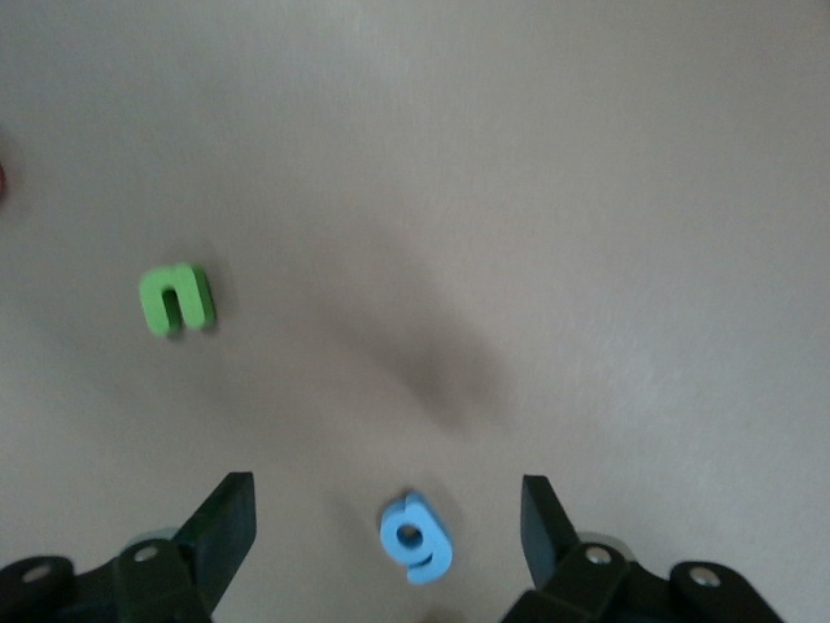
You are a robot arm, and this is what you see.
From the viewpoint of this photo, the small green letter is 7.5 inches away.
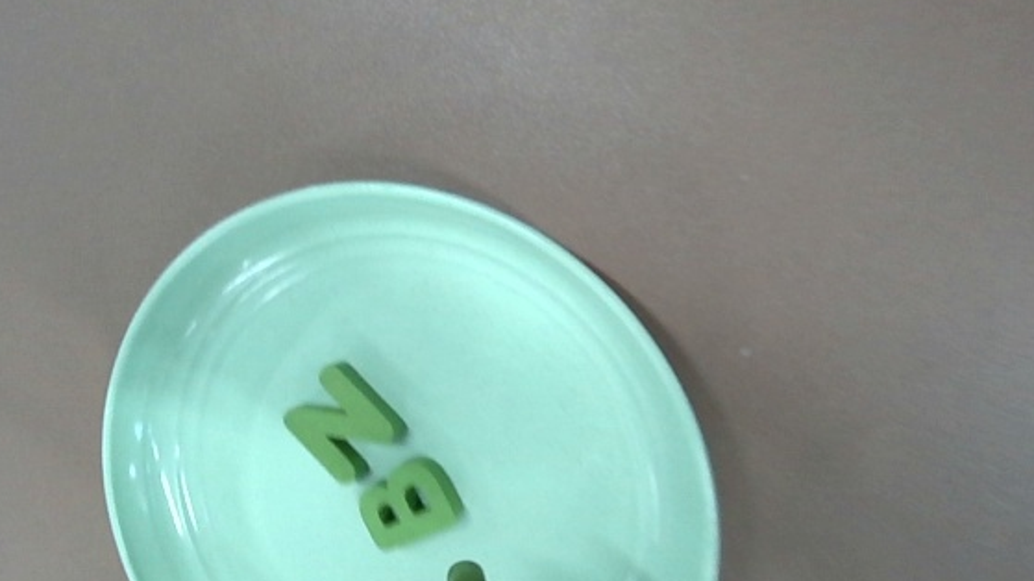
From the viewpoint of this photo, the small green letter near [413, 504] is 9.0 inches away.
